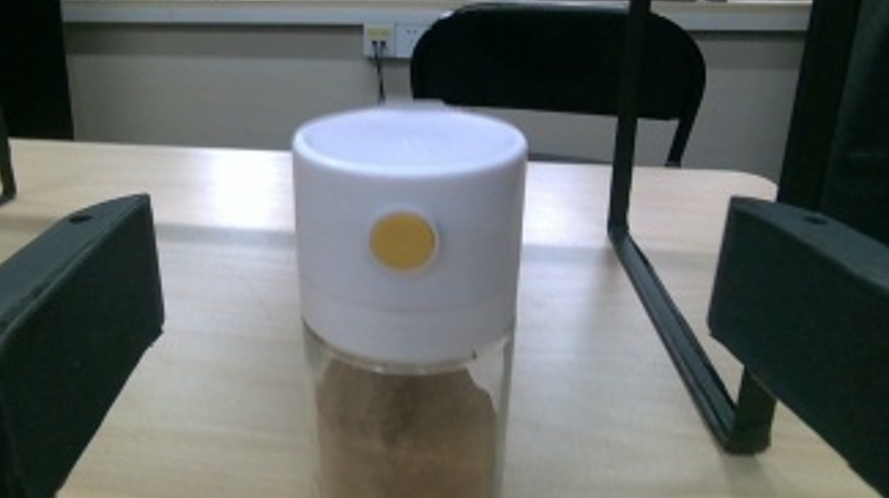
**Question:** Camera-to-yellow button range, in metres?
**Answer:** 0.130

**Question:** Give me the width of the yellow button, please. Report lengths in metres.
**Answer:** 0.014

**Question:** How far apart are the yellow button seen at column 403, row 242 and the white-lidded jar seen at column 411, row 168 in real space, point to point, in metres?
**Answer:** 0.016

